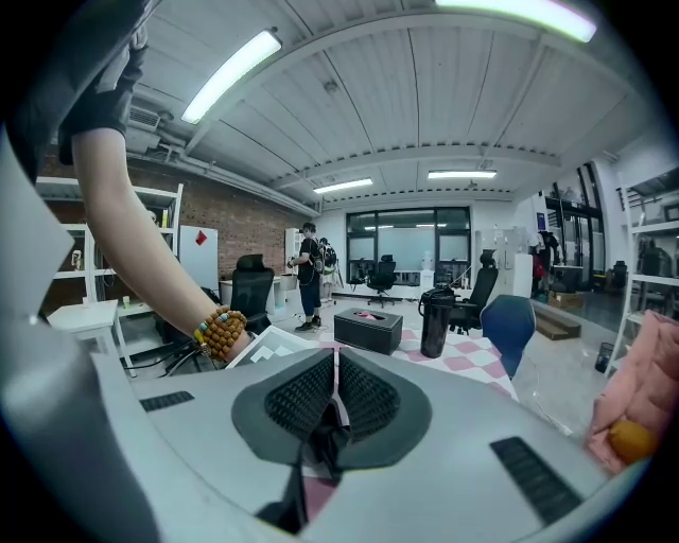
[INFO] the spot at pixel column 408, row 274/the spot at pixel column 291, row 307 closer to camera: the spot at pixel column 291, row 307
[INFO] closer to viewer the spot at pixel column 318, row 330 vs the spot at pixel column 472, row 238: the spot at pixel column 318, row 330
[INFO] nearer of the spot at pixel column 334, row 141 and the spot at pixel column 292, row 129: the spot at pixel column 292, row 129
[INFO] viewer distance to the spot at pixel column 463, row 227: 363 centimetres
[INFO] dist the spot at pixel column 334, row 141 to the spot at pixel column 472, row 238: 399 centimetres
[INFO] d(the spot at pixel column 291, row 307, the spot at pixel column 463, row 227): 489 centimetres
